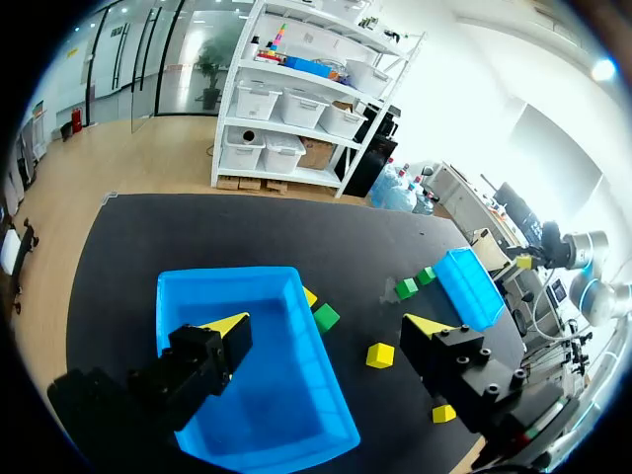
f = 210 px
Operator: Can you tell how far the spot at pixel [434, 183] is from the camera? Roughly is fine. Tell me briefly.
Robot: About 2.97 metres from the camera.
Operator: What's the depth of the spot at pixel [373, 229] in this frame? Roughly is fine. Tell me briefly.
Robot: It's 0.50 metres away.
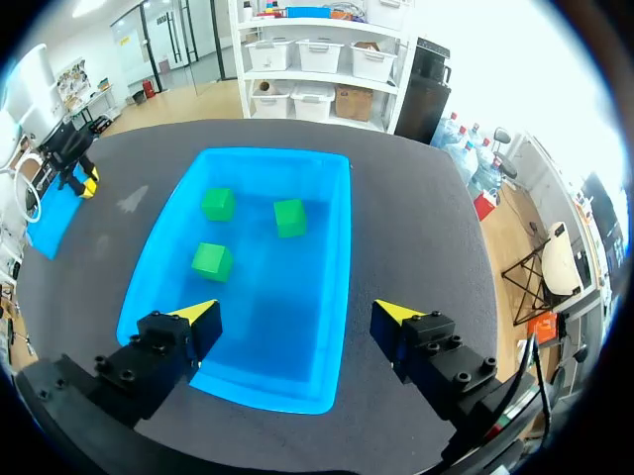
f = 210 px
Operator: Can you tell how far the spot at pixel [359, 119] is from the camera? Roughly is fine. Tell me briefly.
Robot: About 1.40 metres from the camera.
Operator: What's the depth of the spot at pixel [357, 131] in this frame? Roughly is fine. Tell me briefly.
Robot: It's 0.36 metres away.
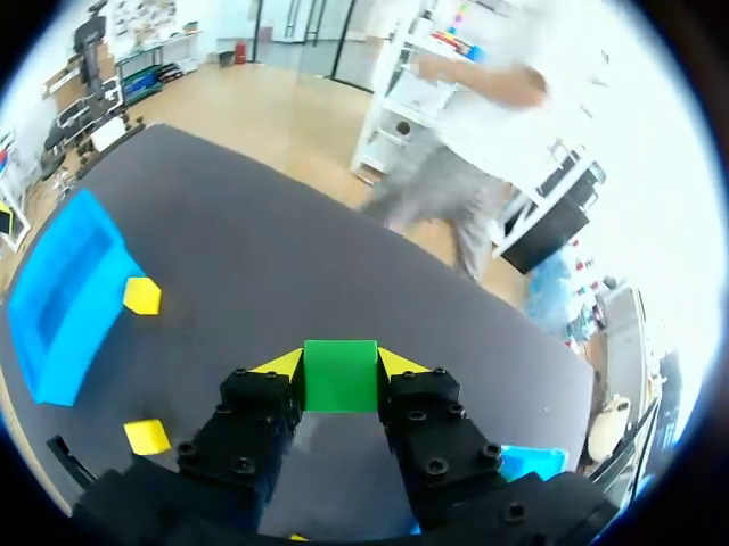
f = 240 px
Operator: Can you tell how far the spot at pixel [238, 100] is from the camera? Roughly is fine. Tell me briefly.
Robot: About 1.72 metres from the camera.
Operator: What's the depth of the spot at pixel [493, 331] in this frame? Roughly is fine. Tell me briefly.
Robot: It's 0.27 metres away.
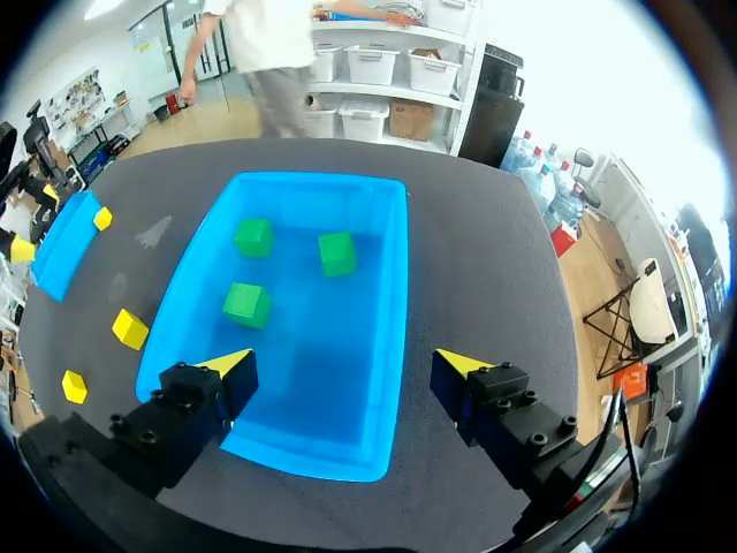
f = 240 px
Operator: Can you tell how far the spot at pixel [425, 89] is from the camera? Roughly is fine. Tell me briefly.
Robot: About 1.02 metres from the camera.
Operator: What's the depth of the spot at pixel [367, 283] in this frame? Roughly is fine. Tell me briefly.
Robot: It's 0.23 metres away.
